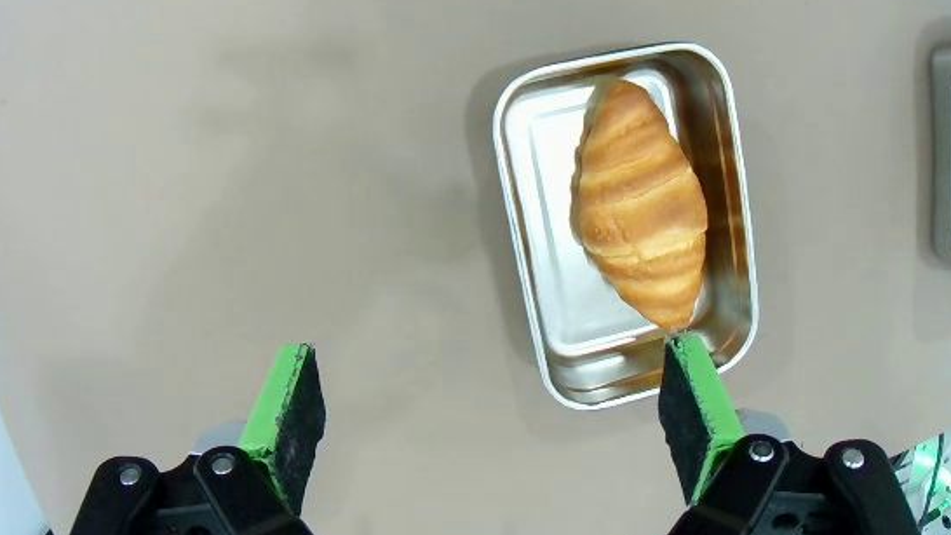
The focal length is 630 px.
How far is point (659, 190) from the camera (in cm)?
32.0
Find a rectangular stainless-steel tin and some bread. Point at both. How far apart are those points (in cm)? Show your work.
Rectangular stainless-steel tin: pixel (600, 354), depth ≈ 37.7 cm
Bread: pixel (641, 206), depth ≈ 32.0 cm
Difference across the image ≈ 9.5 cm
Depth difference = 37.7 - 32.0 = 5.7 cm
Total distance = sqrt(difference across the image^2 + depth difference^2) = sqrt(9.5^2 + 5.7^2) = 11.1 cm
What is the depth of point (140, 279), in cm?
35.2
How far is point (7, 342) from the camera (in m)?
0.350
